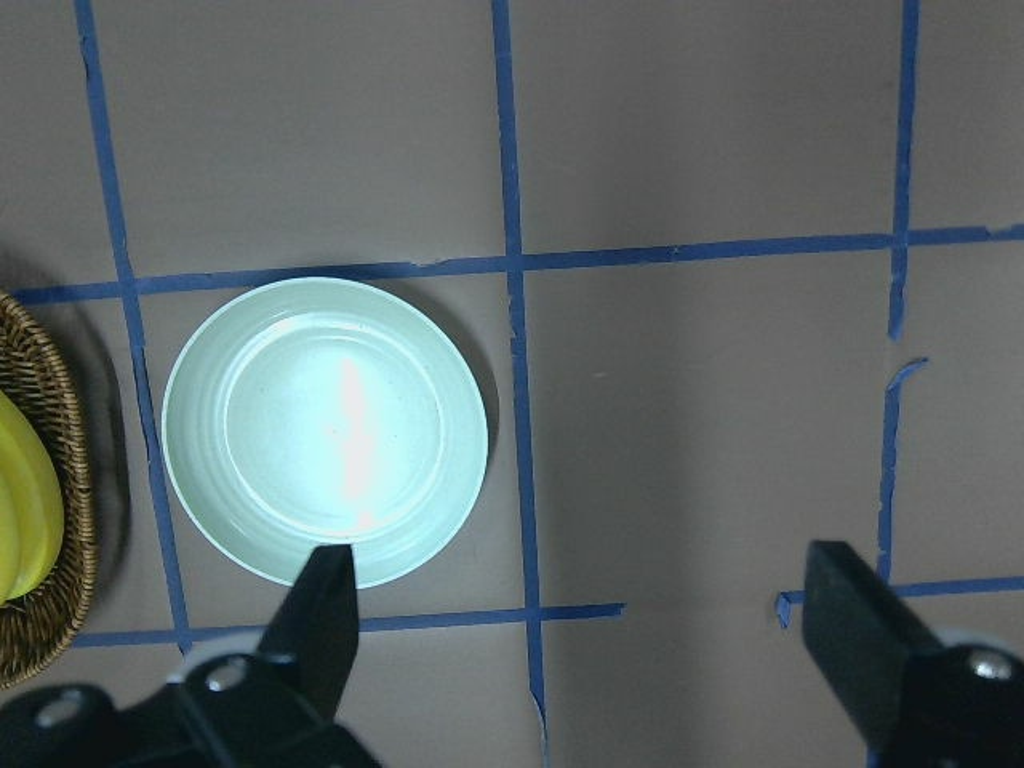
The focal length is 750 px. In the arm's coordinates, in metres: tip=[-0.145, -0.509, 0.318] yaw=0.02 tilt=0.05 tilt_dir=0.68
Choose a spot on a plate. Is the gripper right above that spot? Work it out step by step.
Plate: pixel (325, 423)
Going straight down, the gripper lands at: (537, 353)
Error right in the image ≈ -0.134 m
Error up in the image ≈ -0.041 m
Image right, in the arm's axes = (cos(yaw), sin(yaw)) = (cos(0.02), sin(0.02)) = (1.000, 0.020)
Image up, in the arm's axes = (-sin(yaw), cos(yaw)) = (-0.020, 1.000)
Move = error right · image right + error up · image up = -0.134 · (1.000, 0.020) + (-0.041) · (-0.020, 1.000) = (-0.133, -0.044) m
Target = tip + move = (-0.145, -0.509) + (-0.133, -0.044) = (-0.278, -0.553) m
Length of the move = √((-0.133)² + (-0.044)²) = 0.140 m
Lined up (within 0.02 m)? 0.140 ≥ 0.02, so no
